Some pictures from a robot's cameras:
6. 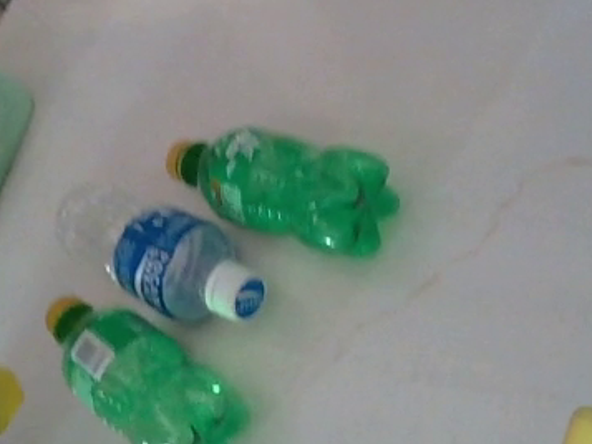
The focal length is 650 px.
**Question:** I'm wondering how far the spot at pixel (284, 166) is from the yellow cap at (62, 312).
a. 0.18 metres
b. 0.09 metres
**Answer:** a.

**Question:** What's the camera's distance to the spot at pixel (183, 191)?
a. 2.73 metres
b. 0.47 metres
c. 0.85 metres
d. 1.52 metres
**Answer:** b.

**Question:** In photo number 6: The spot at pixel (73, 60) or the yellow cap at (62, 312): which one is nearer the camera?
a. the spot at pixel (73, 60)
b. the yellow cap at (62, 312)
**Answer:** b.

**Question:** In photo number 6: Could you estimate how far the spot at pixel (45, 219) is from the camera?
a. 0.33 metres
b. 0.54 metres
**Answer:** b.

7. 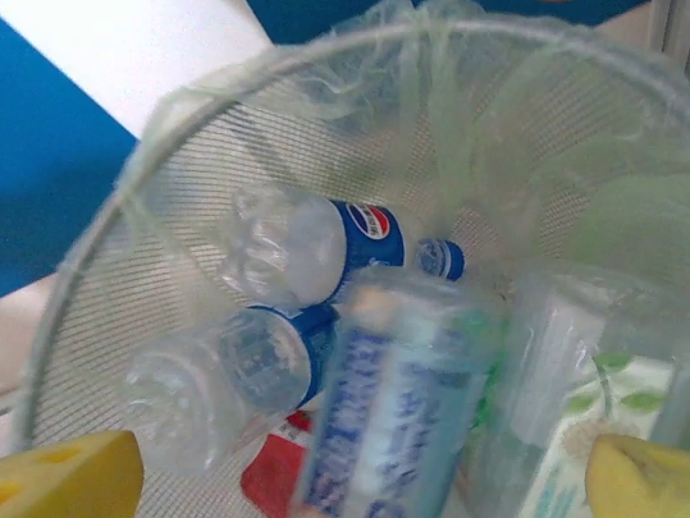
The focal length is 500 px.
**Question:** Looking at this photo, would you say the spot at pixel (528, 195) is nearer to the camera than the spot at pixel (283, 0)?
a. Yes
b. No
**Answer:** a.

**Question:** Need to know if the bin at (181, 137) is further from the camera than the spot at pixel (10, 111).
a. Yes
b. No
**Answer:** b.

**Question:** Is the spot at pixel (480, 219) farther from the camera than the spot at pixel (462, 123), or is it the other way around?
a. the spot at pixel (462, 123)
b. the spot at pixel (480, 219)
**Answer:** b.

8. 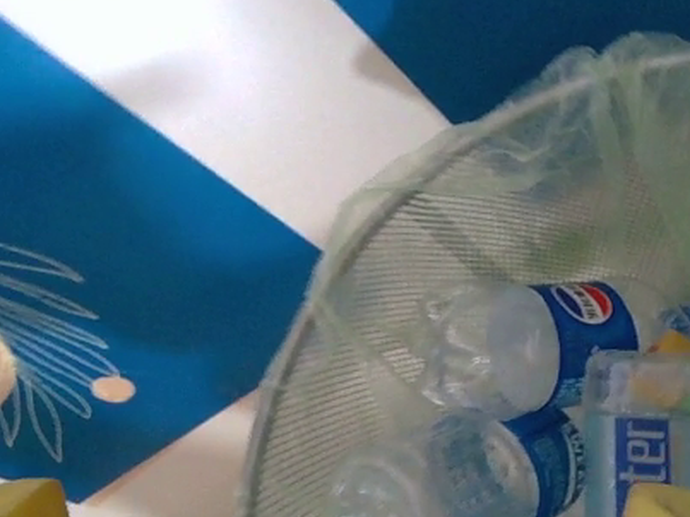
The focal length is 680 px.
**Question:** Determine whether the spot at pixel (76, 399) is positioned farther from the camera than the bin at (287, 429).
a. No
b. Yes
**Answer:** b.

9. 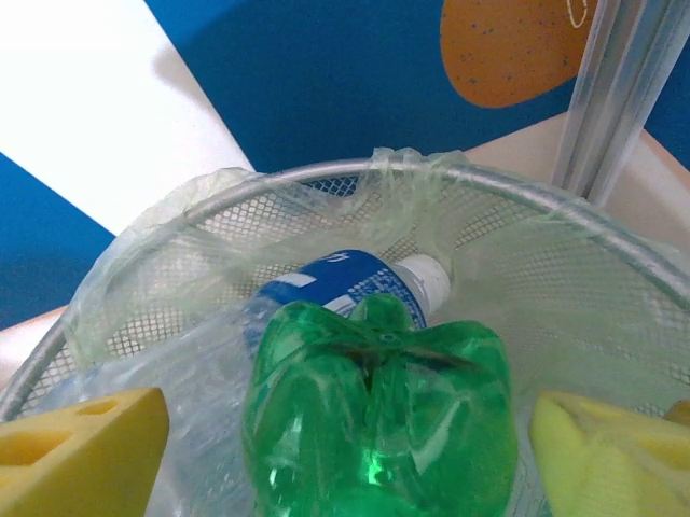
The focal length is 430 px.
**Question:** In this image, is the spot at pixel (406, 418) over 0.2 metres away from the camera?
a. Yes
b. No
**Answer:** b.

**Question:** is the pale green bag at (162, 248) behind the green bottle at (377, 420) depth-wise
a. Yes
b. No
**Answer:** a.

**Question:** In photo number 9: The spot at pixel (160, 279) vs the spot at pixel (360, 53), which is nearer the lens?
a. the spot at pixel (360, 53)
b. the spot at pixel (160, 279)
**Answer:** b.

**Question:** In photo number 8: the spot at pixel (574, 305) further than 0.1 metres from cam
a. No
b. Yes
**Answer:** b.

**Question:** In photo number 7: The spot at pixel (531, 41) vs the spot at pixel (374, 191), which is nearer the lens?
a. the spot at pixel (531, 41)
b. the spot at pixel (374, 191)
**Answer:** a.

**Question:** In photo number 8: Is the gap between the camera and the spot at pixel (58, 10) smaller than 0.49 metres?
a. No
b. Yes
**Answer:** b.

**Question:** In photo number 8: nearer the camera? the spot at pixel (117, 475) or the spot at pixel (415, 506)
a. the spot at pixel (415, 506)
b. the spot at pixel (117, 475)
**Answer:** a.

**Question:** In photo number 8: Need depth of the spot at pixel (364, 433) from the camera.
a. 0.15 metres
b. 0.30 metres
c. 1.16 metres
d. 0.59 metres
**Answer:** b.

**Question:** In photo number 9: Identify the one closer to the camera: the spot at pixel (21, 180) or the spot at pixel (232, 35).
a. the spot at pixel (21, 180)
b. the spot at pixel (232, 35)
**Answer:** b.

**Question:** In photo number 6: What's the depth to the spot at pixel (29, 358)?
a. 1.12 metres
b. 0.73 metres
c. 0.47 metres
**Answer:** c.

